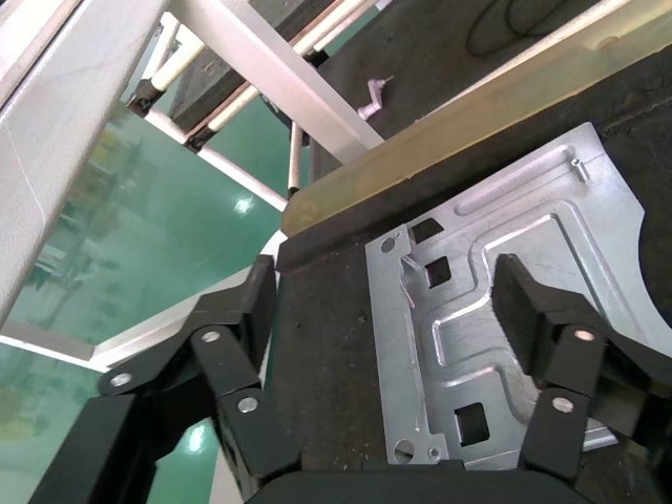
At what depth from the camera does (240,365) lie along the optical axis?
103mm

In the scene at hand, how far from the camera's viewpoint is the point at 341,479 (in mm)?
71

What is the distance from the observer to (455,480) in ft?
0.227

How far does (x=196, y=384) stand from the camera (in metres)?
0.109
